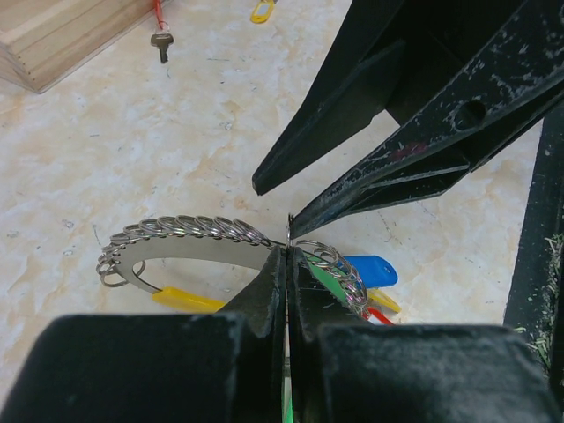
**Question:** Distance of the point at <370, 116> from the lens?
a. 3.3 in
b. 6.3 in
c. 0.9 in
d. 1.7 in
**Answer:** b.

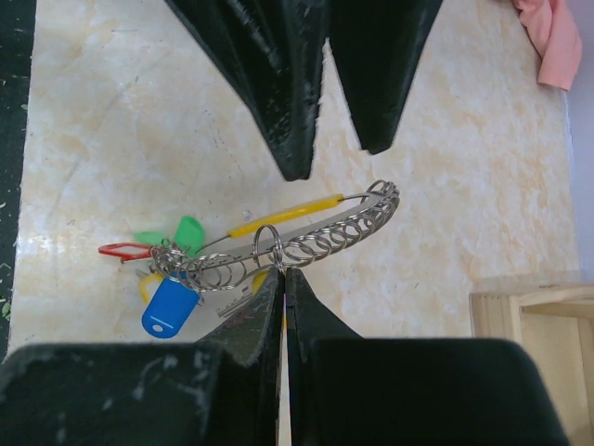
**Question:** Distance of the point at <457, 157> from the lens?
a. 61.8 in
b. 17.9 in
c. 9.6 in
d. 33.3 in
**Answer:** b.

